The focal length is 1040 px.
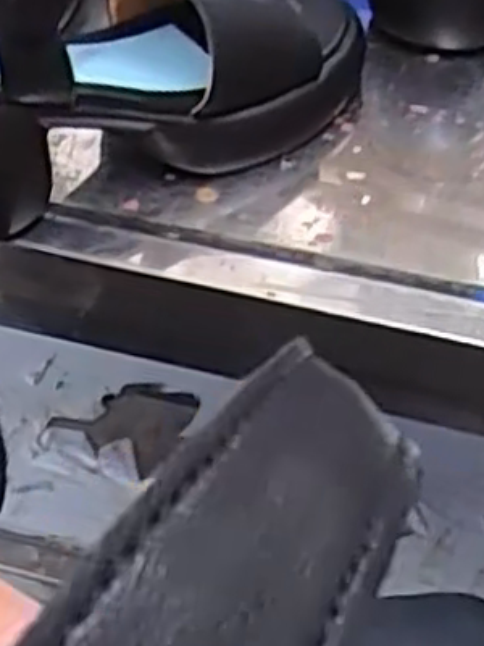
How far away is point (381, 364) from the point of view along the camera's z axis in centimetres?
40.3

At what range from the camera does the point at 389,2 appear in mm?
532

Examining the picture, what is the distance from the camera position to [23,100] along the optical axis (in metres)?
0.396

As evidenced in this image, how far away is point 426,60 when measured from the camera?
0.513 meters

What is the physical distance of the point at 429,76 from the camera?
1.660 ft

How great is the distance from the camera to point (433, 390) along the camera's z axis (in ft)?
1.323

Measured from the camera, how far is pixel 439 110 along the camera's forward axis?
1.599ft

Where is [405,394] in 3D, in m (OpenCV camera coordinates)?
(0.066, 0.029, 0.411)

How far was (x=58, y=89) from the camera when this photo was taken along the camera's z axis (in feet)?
1.317

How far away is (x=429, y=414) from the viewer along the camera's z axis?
413 millimetres
